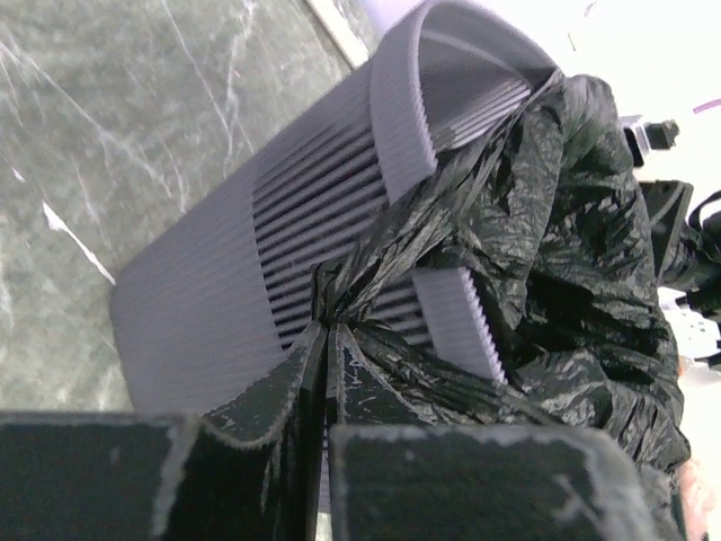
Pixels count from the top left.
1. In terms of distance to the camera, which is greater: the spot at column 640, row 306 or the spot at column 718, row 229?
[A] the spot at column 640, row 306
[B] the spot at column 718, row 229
[B] the spot at column 718, row 229
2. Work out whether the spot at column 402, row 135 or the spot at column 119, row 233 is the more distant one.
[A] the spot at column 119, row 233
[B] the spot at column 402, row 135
[A] the spot at column 119, row 233
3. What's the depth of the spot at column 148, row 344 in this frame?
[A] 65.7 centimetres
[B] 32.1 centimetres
[B] 32.1 centimetres
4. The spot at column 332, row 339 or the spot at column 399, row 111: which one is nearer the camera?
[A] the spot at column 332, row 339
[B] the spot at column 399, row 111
[A] the spot at column 332, row 339
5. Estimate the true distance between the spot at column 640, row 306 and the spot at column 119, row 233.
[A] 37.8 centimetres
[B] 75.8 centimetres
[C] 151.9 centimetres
[A] 37.8 centimetres
